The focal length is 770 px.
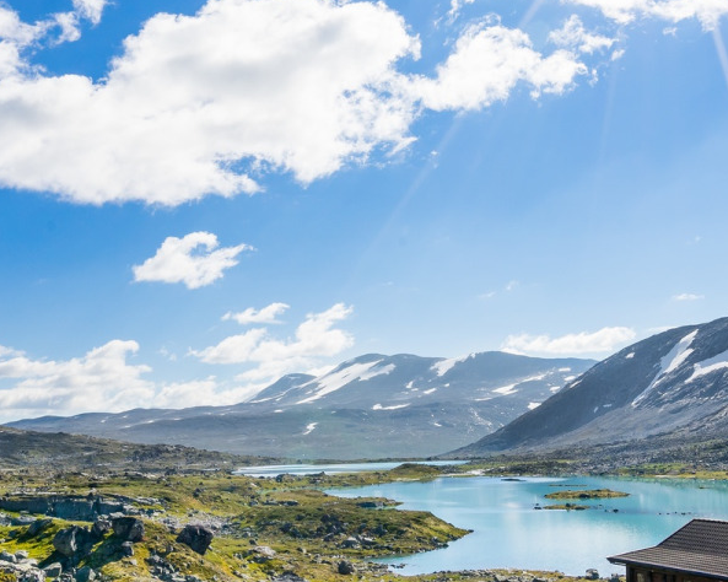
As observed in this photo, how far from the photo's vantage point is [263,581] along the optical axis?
7655 cm

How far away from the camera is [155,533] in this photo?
79.2 metres

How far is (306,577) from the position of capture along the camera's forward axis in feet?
268

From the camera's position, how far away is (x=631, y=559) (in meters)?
47.4

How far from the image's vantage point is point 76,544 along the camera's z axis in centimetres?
6437

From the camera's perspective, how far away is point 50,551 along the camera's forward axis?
2481 inches
